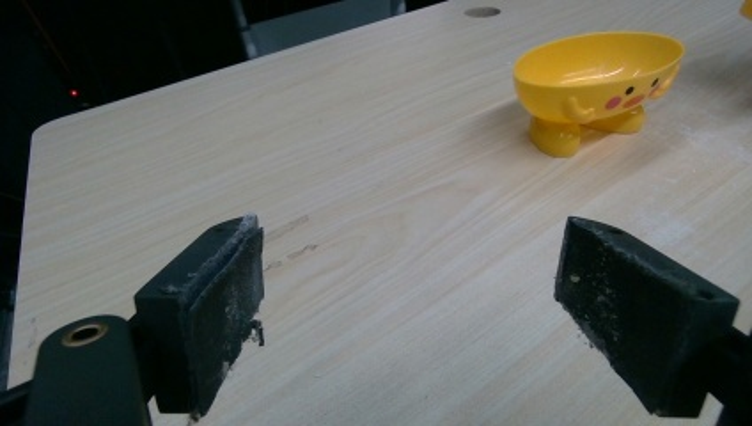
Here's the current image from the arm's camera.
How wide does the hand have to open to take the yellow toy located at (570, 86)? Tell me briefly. The yellow toy located at (570, 86) is roughly 0.099 m across.
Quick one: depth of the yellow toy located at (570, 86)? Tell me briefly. The yellow toy located at (570, 86) has a depth from the camera of 0.241 m.
